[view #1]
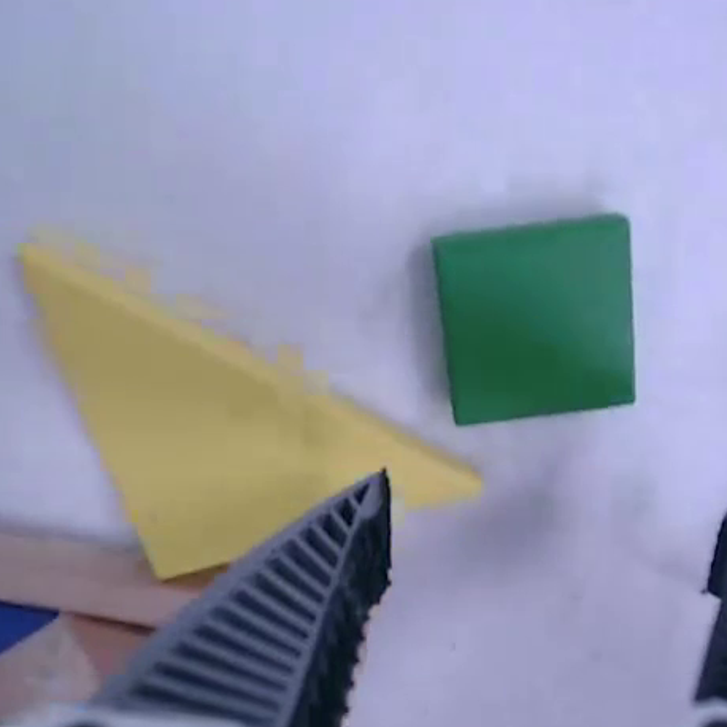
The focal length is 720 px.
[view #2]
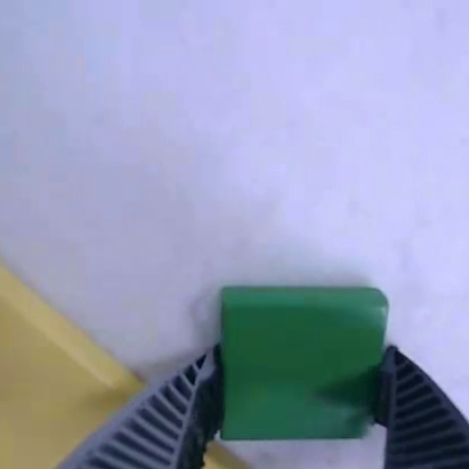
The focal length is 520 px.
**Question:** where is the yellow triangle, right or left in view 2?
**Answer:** left

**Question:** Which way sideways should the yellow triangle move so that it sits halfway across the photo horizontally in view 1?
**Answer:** right

